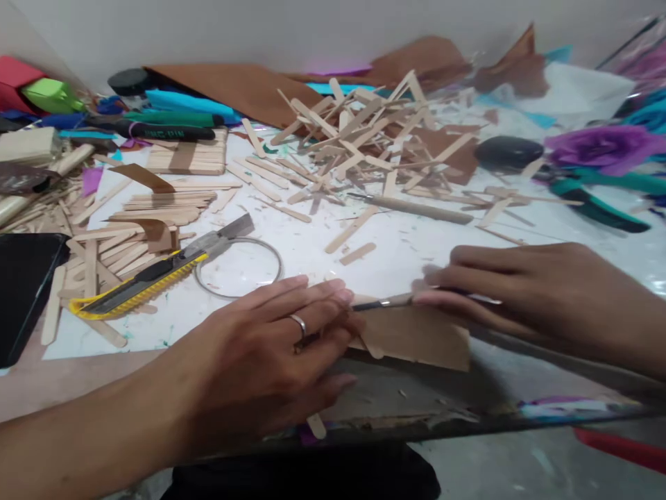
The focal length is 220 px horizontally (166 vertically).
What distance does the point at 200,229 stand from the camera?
0.21m

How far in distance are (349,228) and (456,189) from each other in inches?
5.76

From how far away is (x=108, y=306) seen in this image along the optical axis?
153 mm

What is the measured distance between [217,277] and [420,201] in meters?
0.24

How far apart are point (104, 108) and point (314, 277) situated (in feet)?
1.49

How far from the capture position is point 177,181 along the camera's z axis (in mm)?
234

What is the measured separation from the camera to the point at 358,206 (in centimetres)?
26.1

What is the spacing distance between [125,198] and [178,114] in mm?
166

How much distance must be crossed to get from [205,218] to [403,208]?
213 millimetres

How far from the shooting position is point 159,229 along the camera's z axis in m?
0.19

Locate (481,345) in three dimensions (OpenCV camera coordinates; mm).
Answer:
(118, 105, 210)

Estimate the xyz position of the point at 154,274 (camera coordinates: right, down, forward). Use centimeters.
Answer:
(-15.6, 2.8, 16.6)

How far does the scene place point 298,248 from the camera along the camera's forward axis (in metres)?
0.22

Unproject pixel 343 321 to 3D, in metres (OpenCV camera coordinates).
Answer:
(0.006, 0.073, 0.173)

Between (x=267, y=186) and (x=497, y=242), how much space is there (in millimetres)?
253

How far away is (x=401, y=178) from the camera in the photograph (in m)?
0.29

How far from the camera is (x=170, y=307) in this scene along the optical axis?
6.79 inches

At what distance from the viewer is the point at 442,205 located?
0.907ft
